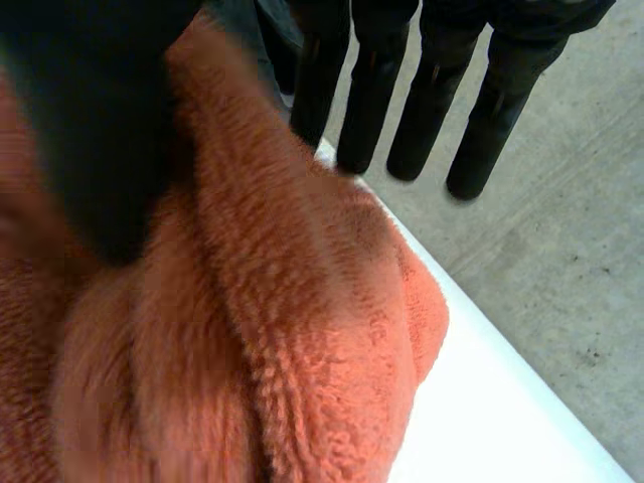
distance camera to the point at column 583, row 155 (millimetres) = 567
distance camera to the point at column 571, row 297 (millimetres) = 559
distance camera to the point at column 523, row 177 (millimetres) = 605
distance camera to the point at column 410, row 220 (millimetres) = 695
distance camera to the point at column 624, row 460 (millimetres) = 509
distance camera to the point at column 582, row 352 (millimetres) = 545
